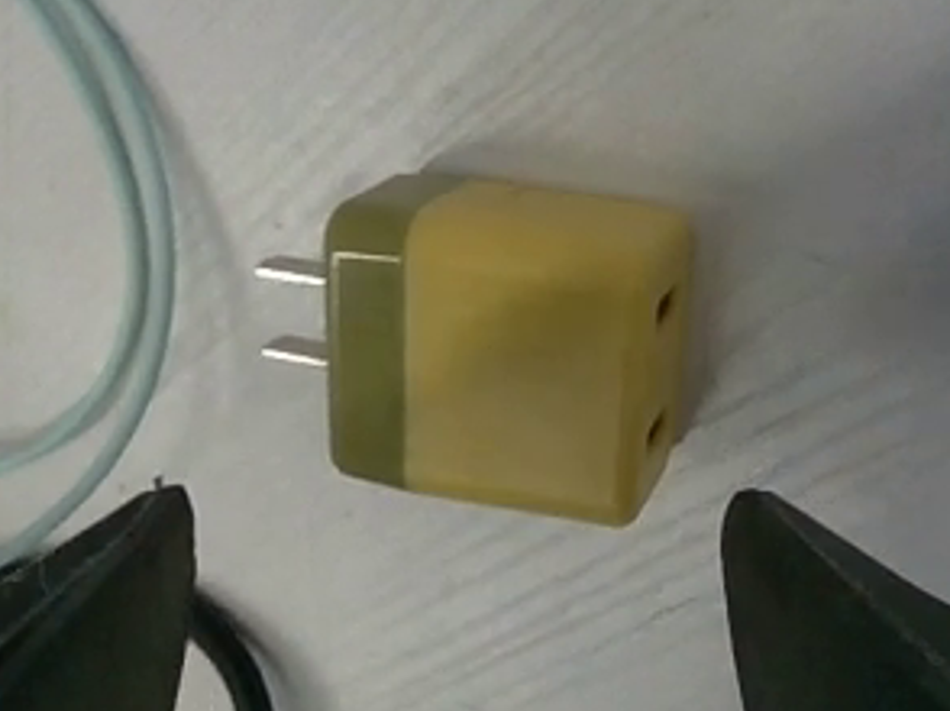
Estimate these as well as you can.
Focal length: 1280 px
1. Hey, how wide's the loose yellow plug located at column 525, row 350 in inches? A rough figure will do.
2 inches
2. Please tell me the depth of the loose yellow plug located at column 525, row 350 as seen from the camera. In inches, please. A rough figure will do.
6 inches
